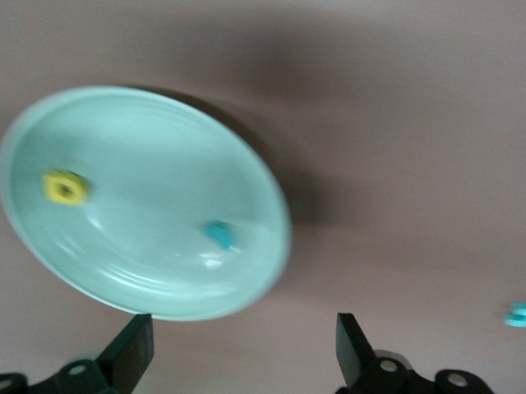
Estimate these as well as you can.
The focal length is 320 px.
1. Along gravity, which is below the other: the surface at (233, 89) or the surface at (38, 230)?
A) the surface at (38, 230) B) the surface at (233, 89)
B
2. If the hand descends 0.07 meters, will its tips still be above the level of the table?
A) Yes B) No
A
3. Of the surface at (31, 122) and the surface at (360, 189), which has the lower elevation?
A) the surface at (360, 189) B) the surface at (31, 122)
A
